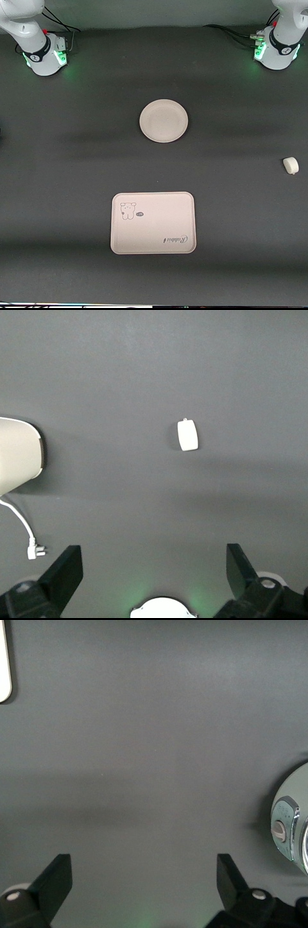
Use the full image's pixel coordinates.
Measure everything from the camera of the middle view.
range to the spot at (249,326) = 0.463 m
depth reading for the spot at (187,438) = 0.503 m
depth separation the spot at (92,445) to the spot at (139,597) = 0.111 m
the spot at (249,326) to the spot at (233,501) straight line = 0.366 m
